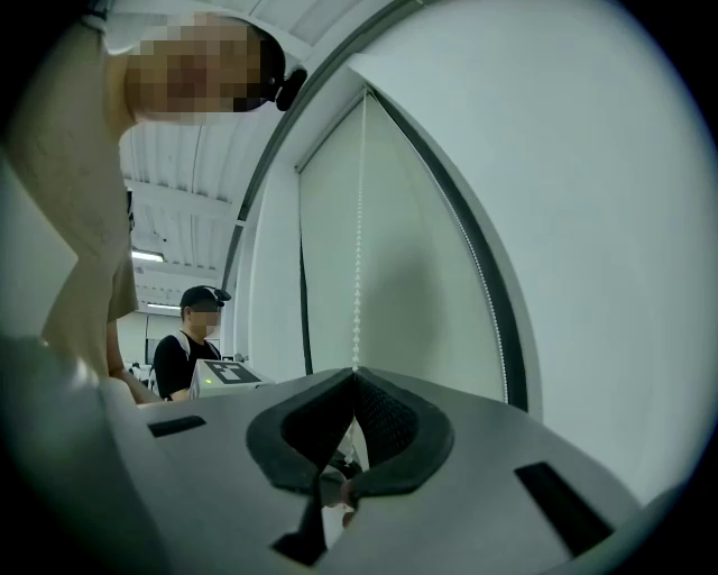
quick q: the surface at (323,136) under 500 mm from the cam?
No

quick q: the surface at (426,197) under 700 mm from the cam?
Yes

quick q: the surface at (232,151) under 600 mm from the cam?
No

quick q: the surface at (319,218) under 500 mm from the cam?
No

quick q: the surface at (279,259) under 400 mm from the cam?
No

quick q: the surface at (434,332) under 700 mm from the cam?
Yes

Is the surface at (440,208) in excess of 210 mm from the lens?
Yes

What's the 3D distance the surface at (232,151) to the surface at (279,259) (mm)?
The actual distance between the surface at (232,151) and the surface at (279,259) is close to 1312 mm.

